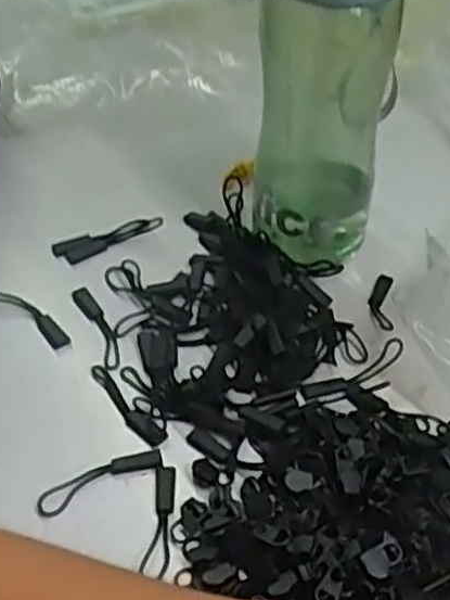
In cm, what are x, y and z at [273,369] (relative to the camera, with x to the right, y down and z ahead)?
(2.5, 3.6, 40.1)

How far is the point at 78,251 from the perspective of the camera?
1.590 feet

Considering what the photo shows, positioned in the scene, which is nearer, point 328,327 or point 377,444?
point 377,444

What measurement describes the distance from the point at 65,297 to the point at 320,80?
190 mm

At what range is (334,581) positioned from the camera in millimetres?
320

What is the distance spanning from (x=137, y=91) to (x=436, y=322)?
0.295 m

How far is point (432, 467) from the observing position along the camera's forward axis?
0.356 metres

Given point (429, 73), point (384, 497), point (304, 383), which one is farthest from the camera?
point (429, 73)

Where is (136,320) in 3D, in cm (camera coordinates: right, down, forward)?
(-4.9, 1.2, 44.2)

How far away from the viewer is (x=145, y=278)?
0.459m

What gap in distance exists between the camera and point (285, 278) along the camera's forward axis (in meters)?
0.453

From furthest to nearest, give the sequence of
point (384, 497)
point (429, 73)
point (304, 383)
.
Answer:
1. point (429, 73)
2. point (304, 383)
3. point (384, 497)

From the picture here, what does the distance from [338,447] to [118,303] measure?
6.25 inches

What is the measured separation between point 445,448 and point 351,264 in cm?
14.5

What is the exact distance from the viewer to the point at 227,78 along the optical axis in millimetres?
600

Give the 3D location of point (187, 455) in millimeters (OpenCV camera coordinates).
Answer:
(-18, 76, 381)

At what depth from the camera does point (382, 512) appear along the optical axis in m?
0.341

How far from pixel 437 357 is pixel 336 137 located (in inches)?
6.47

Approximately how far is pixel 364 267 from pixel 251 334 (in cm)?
10.2

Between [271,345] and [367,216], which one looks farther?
[367,216]

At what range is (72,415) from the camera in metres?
0.413

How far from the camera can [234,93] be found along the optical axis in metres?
0.595

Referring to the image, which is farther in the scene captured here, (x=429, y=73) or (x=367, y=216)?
(x=429, y=73)
